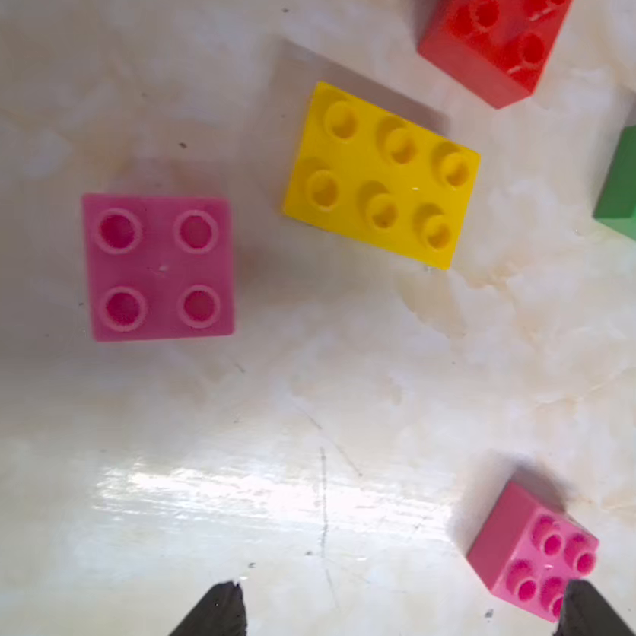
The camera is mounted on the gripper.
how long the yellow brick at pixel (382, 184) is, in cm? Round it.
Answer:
roughly 5cm
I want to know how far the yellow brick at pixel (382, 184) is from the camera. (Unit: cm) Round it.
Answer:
roughly 13cm
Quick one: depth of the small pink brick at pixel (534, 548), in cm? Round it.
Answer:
roughly 17cm
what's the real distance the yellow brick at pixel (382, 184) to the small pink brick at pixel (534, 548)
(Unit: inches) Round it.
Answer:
roughly 5in
